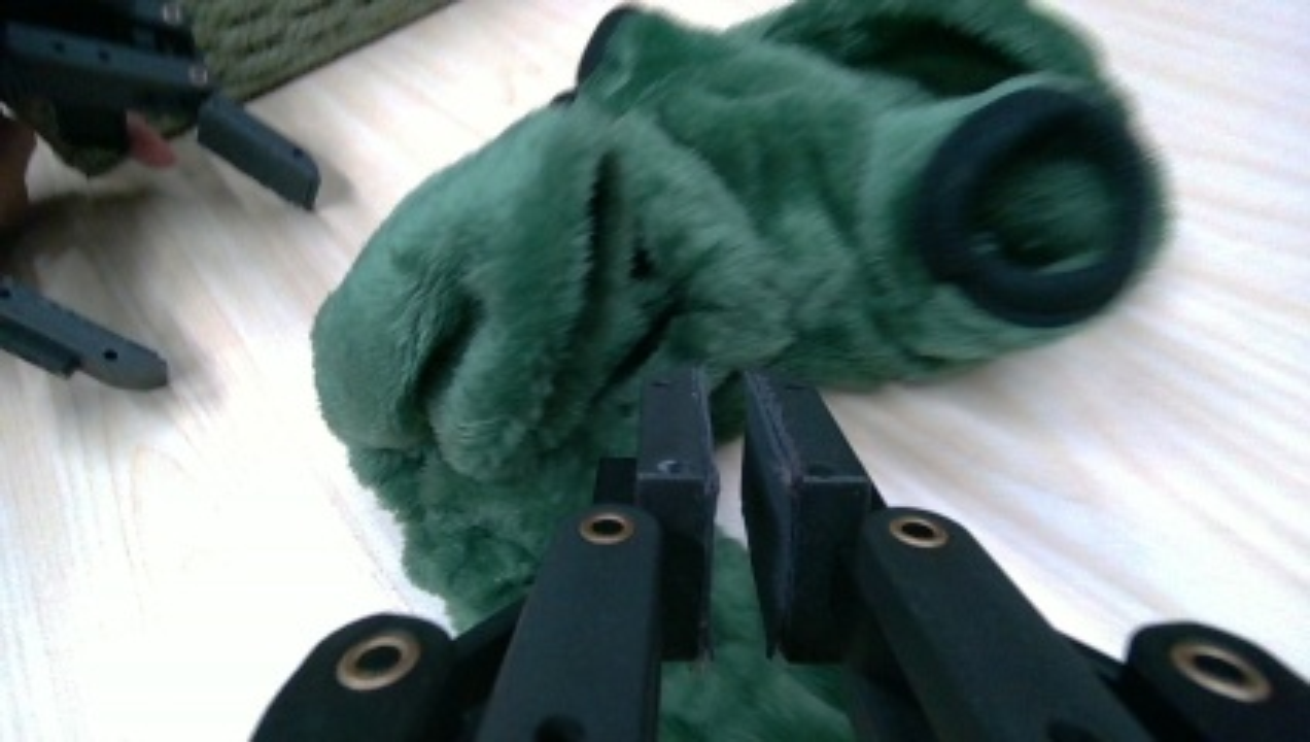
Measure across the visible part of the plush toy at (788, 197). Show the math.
Actual span: about 21.8 cm
Edge pixels: (327, 422), (1088, 51)
Span in the image = sqrt((1088 - 327)^2 + (422 - 51)^2) = 847 px
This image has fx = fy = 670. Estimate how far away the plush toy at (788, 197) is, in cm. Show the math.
Distance = focal length * actual span / span in the image = 670 * 21.8 / 847 = 17.2 cm
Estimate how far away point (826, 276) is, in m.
0.15
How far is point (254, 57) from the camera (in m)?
0.28
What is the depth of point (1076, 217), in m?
0.13
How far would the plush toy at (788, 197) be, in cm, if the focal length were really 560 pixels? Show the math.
Distance = focal length * actual span / span in the image = 560 * 21.8 / 847 = 14.4 cm
